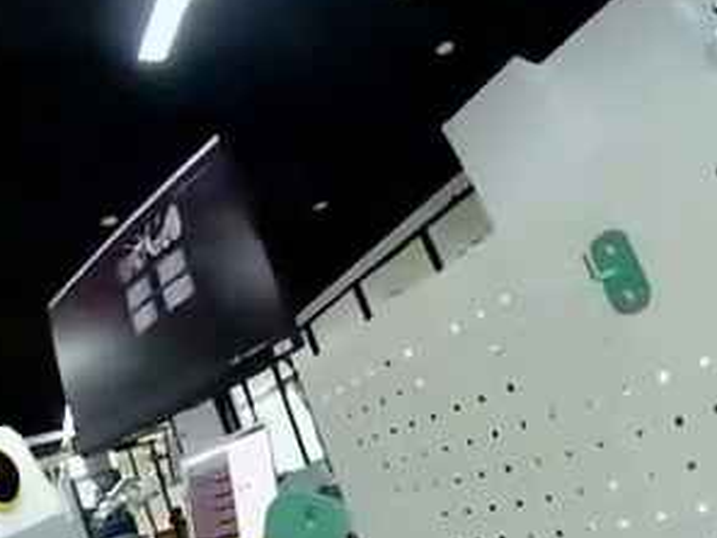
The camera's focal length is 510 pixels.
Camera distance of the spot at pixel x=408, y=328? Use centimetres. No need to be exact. Around 38 cm.
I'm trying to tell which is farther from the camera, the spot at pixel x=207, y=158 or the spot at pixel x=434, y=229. The spot at pixel x=434, y=229.
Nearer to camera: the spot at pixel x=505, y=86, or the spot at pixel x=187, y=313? The spot at pixel x=187, y=313.
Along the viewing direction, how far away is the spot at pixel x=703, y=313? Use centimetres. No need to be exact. Around 21 cm.
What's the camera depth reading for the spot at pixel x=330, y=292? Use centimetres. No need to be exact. Around 485 cm.
